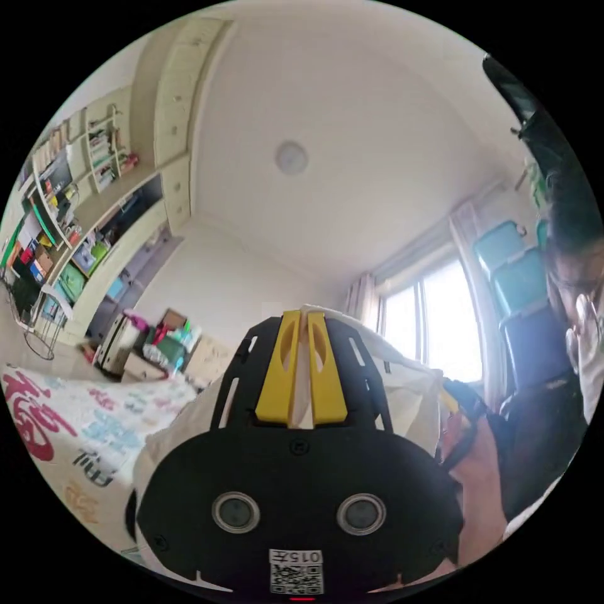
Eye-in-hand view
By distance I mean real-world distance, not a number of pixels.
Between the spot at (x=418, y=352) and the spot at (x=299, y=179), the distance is 3.0 m.
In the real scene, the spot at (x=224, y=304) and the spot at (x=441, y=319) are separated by 3.5 m, point to point.
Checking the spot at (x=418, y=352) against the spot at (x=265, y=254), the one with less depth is the spot at (x=418, y=352).
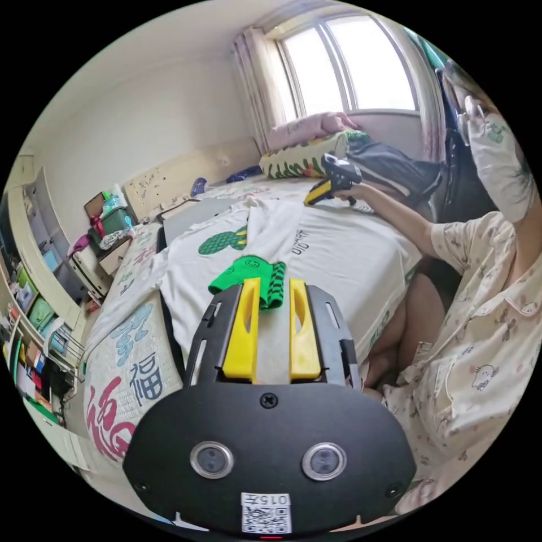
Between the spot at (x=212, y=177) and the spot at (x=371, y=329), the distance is 2.9 m.
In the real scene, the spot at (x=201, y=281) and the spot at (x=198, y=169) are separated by 2.6 m, point to point.
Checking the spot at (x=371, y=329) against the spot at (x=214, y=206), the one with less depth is the spot at (x=371, y=329).
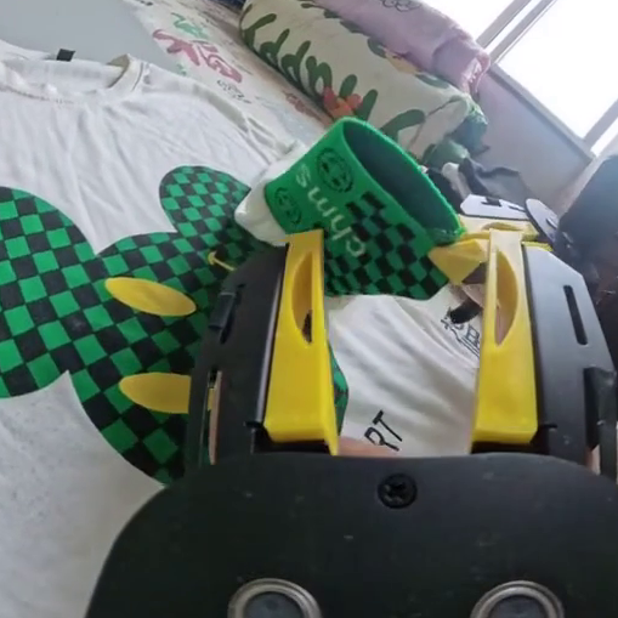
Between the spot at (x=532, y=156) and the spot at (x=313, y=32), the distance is 1.1 m.
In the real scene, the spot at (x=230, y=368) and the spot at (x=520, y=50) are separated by 2.3 m, point to point.
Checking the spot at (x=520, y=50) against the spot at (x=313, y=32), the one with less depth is the spot at (x=313, y=32).
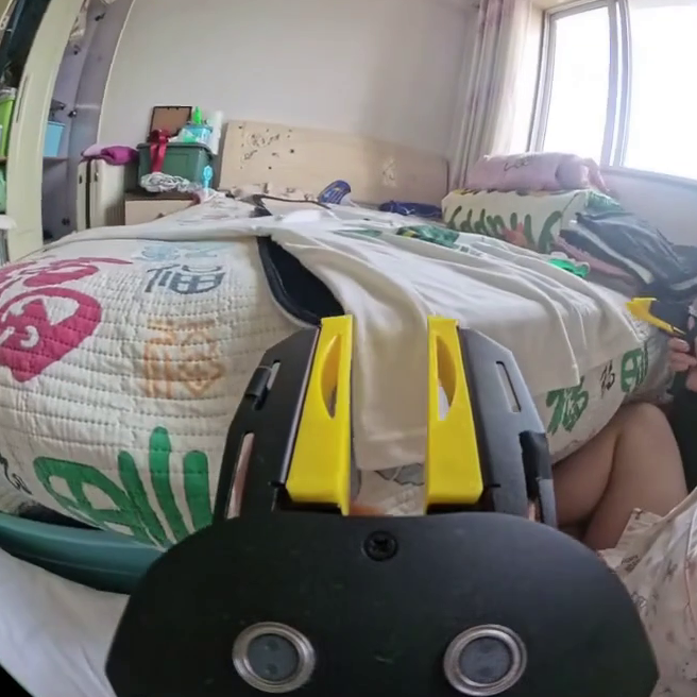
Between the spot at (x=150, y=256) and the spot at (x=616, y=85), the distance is 3.0 m.
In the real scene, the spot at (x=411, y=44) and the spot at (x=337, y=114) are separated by 1.2 m, point to point.
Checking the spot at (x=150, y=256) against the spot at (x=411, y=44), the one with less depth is the spot at (x=150, y=256).
